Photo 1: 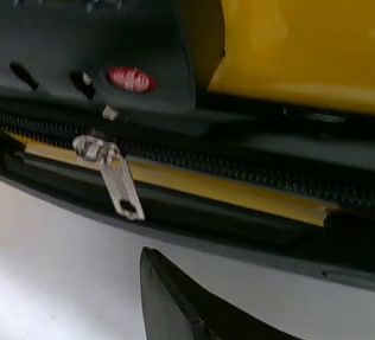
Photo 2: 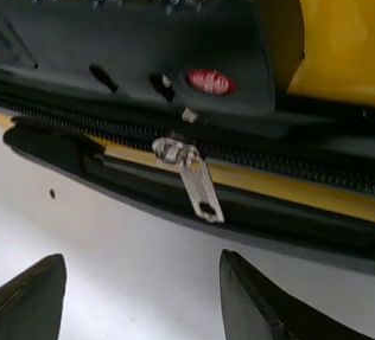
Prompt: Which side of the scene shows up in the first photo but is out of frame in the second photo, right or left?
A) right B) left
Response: A)

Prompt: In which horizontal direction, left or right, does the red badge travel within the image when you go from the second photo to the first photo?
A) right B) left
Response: B)

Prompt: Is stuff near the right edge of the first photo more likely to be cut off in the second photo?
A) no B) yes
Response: B)

